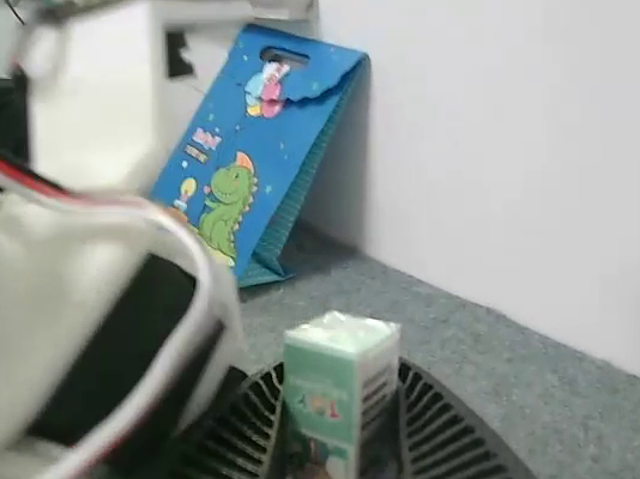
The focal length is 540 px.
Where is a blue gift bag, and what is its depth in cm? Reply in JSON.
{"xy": [257, 147], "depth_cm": 57.9}
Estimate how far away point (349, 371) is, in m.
0.100
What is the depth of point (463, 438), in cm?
9.6
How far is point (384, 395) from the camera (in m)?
0.107
